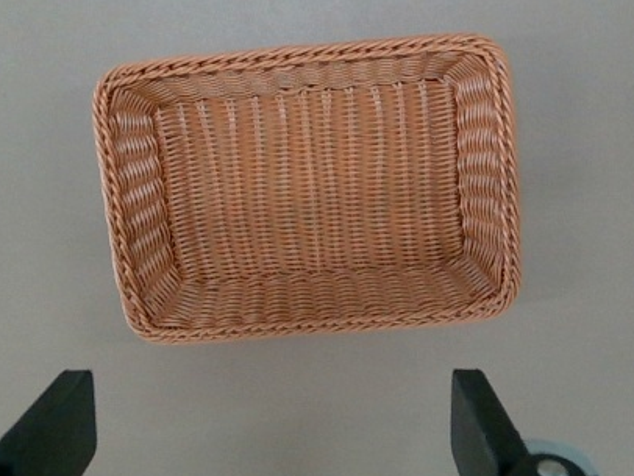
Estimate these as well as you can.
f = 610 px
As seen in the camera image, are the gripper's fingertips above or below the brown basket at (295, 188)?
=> below
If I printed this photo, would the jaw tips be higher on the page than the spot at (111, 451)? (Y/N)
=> Y
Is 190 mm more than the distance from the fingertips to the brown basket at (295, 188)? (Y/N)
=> N
